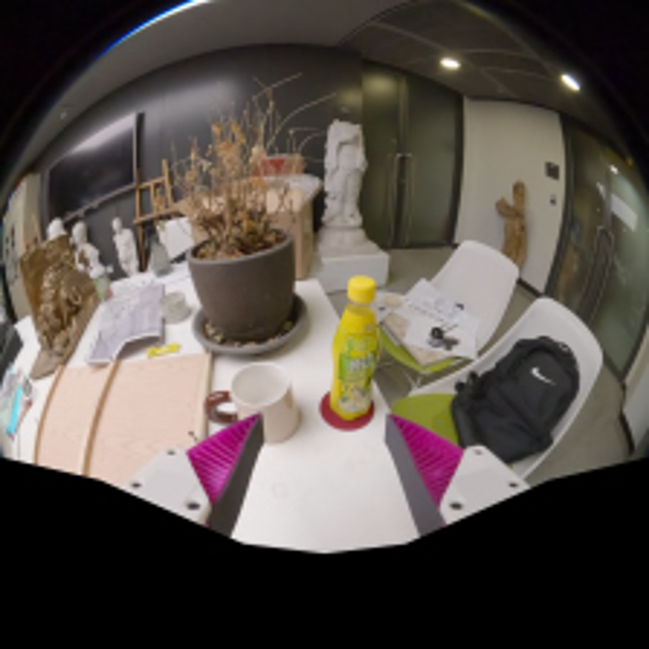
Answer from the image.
**In this picture, how far from the camera is the yellow-green plastic bottle located at [357, 340]?**
0.293 metres.

**In this picture, how far from the camera is the dried plant located at [218, 210]?**
0.419 metres.

**What does the yellow-green plastic bottle located at [357, 340] measure across?**
0.053 metres.

